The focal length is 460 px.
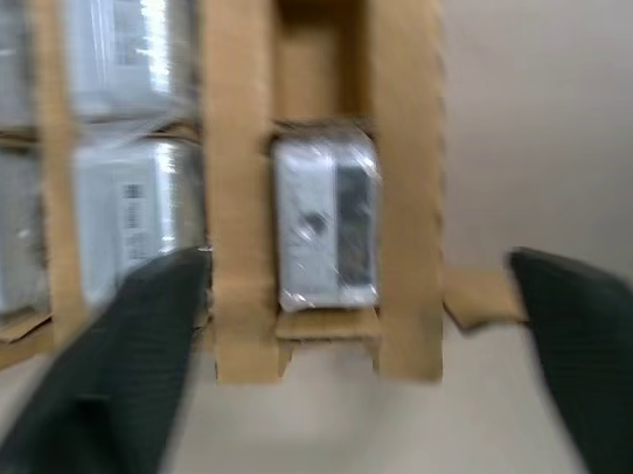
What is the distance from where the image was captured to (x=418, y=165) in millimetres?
114

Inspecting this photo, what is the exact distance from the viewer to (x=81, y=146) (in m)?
0.104

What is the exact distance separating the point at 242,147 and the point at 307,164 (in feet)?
0.061

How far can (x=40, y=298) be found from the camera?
0.384 ft

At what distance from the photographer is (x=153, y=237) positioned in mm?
105

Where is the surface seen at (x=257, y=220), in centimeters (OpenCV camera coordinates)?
(-1.4, -0.4, 11.3)

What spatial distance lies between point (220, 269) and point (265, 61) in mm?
52

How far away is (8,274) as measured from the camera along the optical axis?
11.1 cm

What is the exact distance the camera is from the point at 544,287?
3.51 inches

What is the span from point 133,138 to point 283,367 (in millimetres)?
67

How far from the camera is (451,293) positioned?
124 millimetres

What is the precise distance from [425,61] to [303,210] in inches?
1.90

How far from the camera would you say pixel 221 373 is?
11.8 centimetres

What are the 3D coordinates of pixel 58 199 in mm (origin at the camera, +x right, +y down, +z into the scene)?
(-64, -9, 114)

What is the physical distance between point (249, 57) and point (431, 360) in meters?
0.087

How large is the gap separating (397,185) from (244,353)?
57 mm

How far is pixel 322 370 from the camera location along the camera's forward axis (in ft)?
0.461

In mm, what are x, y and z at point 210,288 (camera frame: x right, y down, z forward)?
(-26, 13, 115)
